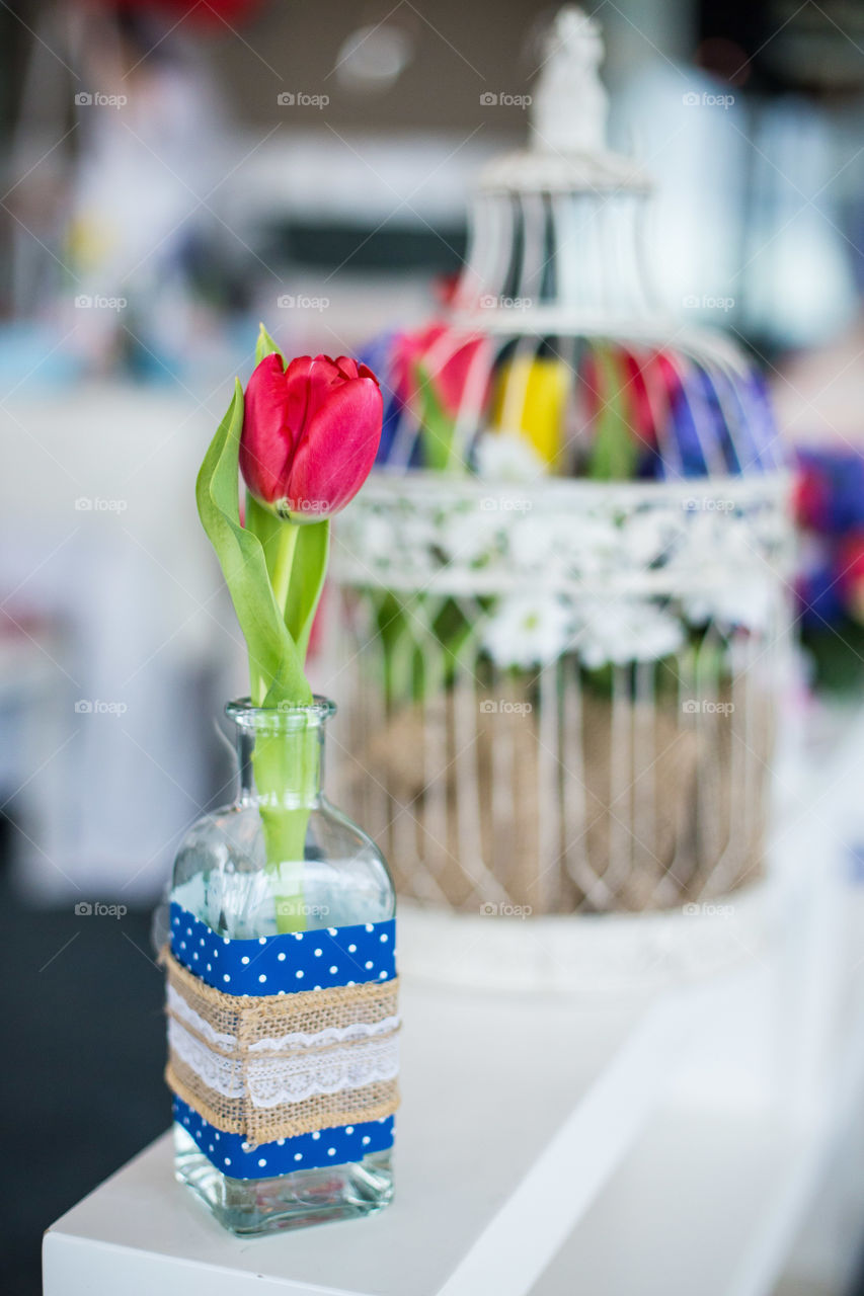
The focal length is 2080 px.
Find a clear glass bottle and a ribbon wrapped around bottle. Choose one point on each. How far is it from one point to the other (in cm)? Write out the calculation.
Clear glass bottle: at (268, 911), depth ≈ 59.4 cm
Ribbon wrapped around bottle: at (282, 1029), depth ≈ 59.2 cm
Gap across the image ≈ 3.4 cm
Depth gap = 59.4 − 59.2 = 0.2 cm
Straight-line distance = √(gap across the image² + depth gap²) = √(3.4² + 0.2²) = 3.4 cm
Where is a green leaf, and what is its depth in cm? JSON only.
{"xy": [246, 567], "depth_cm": 57.4}
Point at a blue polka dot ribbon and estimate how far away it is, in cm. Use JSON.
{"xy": [285, 979], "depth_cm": 59.0}
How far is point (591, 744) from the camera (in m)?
0.825
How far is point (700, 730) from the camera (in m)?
0.834
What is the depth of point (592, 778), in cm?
82.3
